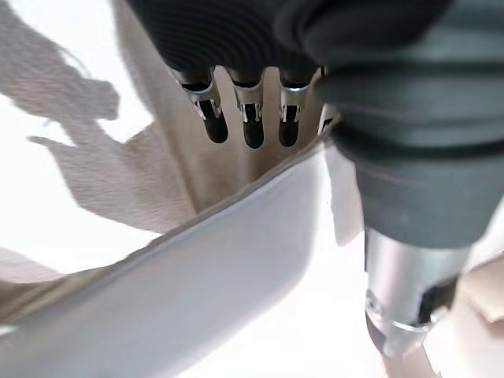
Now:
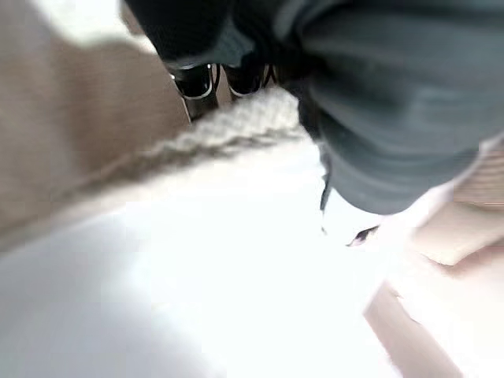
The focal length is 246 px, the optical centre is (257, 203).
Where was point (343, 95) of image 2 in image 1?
on the gripper
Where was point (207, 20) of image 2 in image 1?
on the gripper
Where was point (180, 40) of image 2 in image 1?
on the gripper
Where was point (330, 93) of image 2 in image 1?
on the gripper
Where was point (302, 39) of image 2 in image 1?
on the gripper
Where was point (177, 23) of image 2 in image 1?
on the gripper
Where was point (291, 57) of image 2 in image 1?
on the gripper
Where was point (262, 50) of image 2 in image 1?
on the gripper
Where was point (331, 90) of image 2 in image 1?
on the gripper
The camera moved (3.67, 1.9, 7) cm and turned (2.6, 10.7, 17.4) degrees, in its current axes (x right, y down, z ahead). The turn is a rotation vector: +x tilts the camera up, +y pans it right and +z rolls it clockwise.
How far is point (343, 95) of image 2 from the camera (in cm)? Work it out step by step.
In image 1: it moves with the camera, so can't triangulate
Estimated depth ≈ 6.6 cm
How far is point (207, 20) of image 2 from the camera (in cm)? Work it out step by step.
In image 1: it moves with the camera, so can't triangulate
Estimated depth ≈ 6.6 cm
